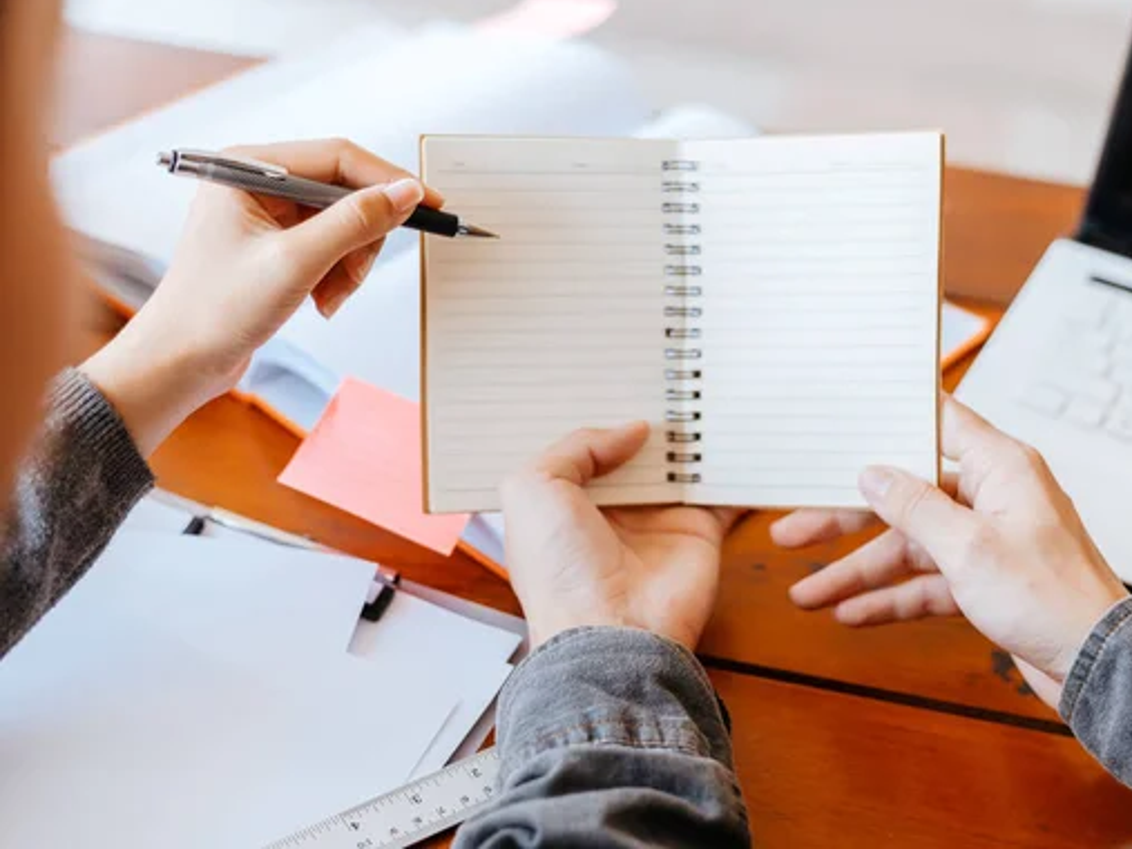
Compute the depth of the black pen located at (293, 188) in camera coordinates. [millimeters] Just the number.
796
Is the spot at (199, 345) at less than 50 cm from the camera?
no
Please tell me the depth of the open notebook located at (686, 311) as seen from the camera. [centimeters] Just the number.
81.6
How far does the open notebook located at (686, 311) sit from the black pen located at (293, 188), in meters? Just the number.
0.172
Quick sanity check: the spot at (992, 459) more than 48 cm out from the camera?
yes
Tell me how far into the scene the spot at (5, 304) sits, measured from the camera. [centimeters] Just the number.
54.3
